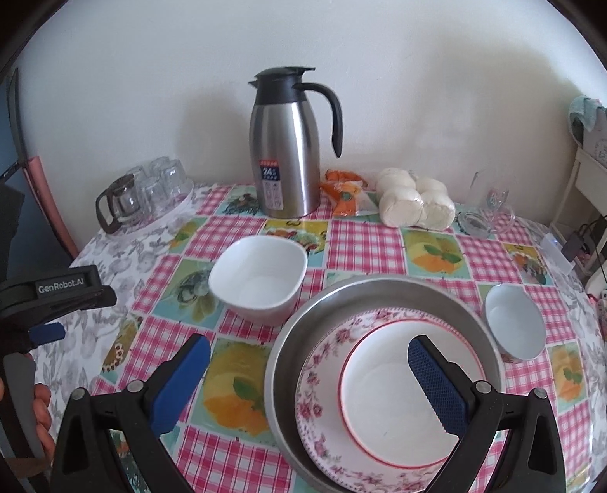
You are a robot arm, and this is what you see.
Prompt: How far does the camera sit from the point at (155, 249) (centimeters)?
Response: Around 40.8 cm.

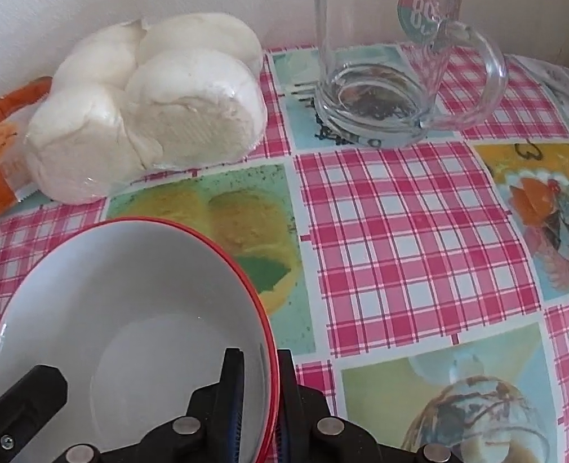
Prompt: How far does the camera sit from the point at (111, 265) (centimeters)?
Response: Around 13.3 cm.

